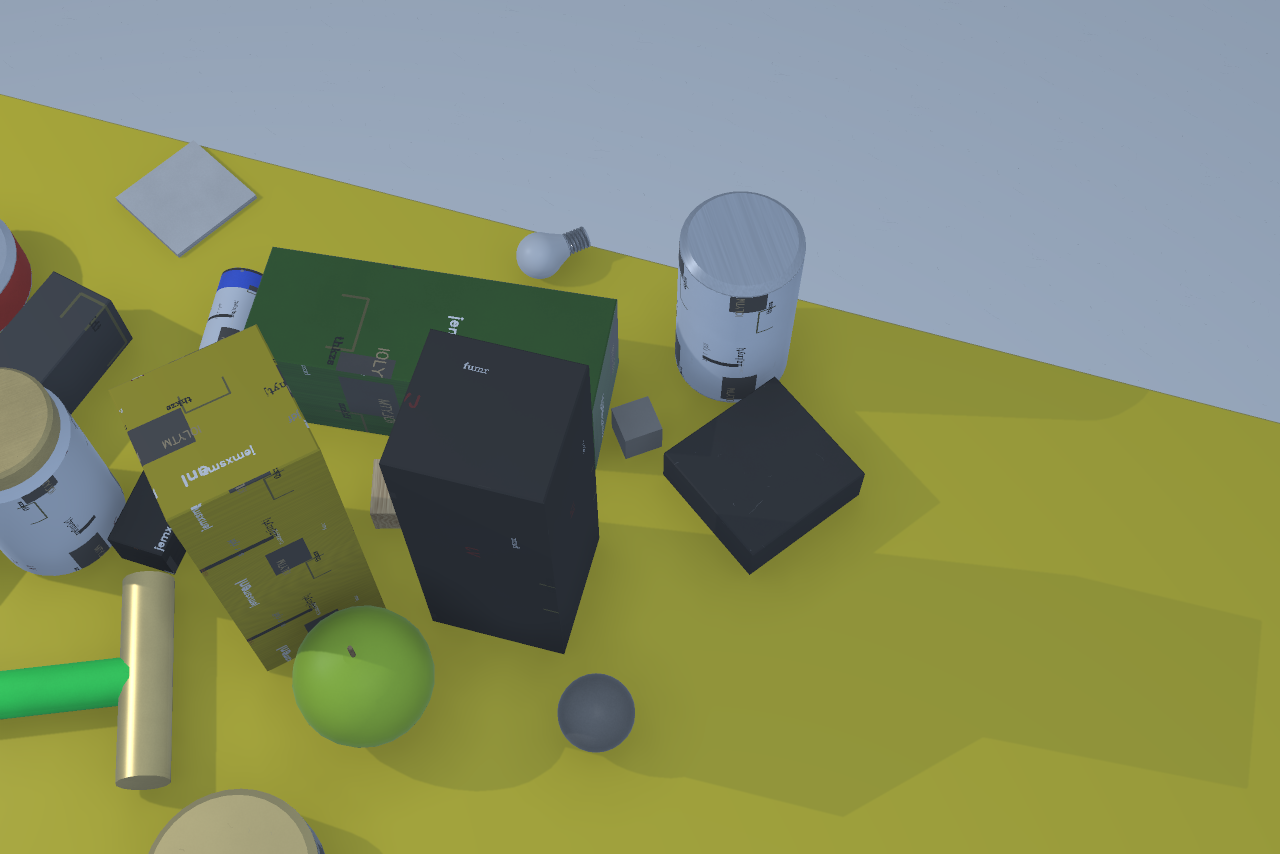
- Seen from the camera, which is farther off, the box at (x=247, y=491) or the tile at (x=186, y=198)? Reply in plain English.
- the tile
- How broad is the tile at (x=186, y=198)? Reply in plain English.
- The tile at (x=186, y=198): about 61 mm.
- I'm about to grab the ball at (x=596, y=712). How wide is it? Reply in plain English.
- 39 mm
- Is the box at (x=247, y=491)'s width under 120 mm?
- yes
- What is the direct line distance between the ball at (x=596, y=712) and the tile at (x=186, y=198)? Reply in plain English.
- I'd say 428 mm.
